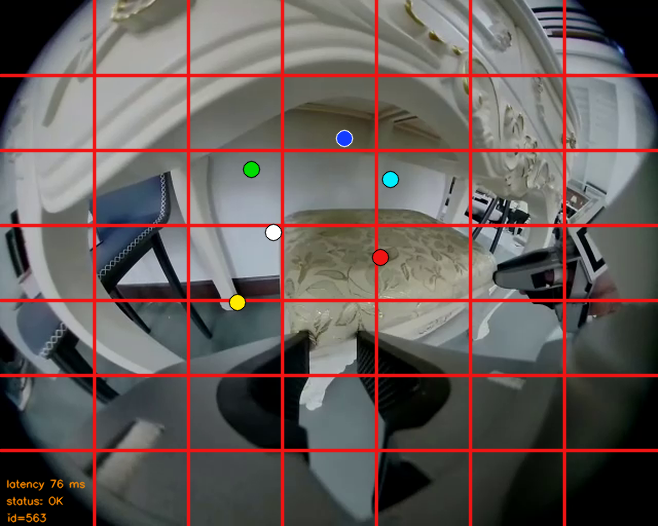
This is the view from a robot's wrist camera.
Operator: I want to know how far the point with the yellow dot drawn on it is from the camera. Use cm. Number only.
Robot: 57.3
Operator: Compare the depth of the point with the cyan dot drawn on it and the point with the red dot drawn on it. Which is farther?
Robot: point with the cyan dot drawn on it
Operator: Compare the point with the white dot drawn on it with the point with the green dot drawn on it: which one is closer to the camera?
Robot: point with the green dot drawn on it
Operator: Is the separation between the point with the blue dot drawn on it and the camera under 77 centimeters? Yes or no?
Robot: yes
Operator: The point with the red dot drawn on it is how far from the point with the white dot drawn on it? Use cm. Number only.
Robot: 44.2
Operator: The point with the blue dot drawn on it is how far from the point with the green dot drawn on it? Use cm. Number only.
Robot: 27.1
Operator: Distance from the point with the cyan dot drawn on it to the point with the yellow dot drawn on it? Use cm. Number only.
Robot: 75.0
